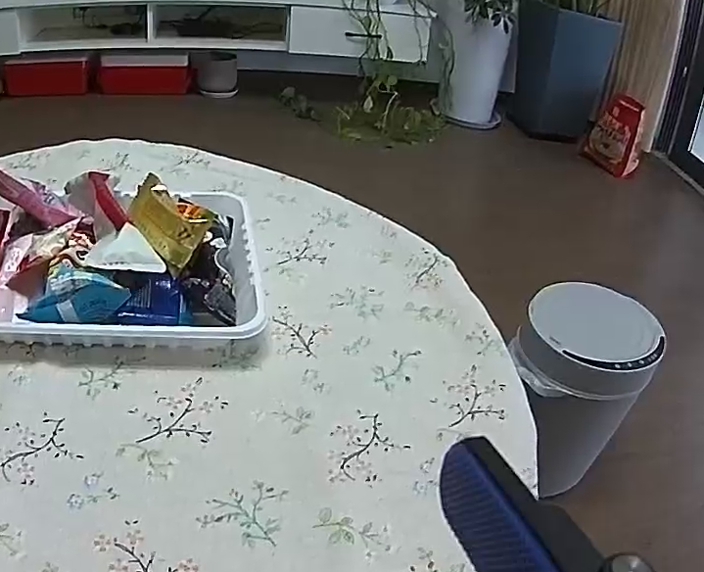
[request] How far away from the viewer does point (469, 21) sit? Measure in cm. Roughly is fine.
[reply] It's about 196 cm away.
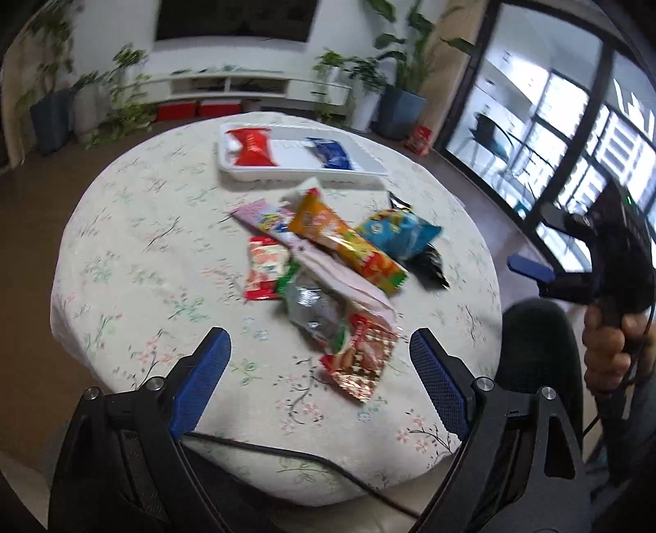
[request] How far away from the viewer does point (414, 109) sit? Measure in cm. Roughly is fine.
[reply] It's about 193 cm away.
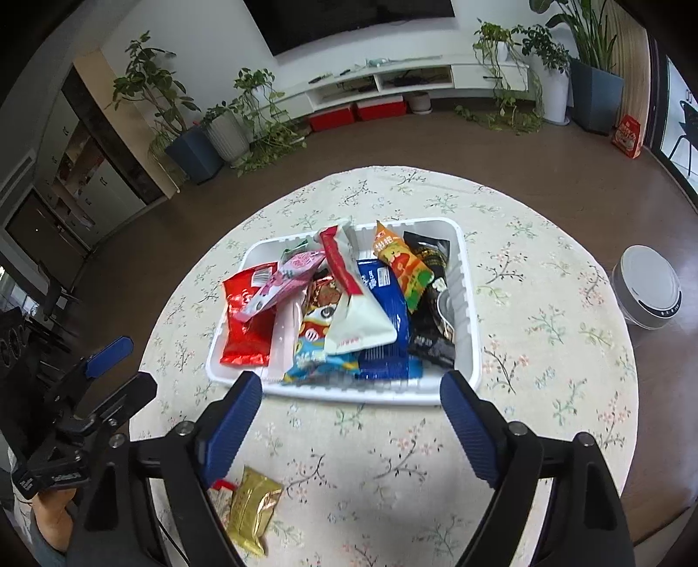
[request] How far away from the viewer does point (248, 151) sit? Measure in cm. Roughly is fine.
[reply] It's about 181 cm away.
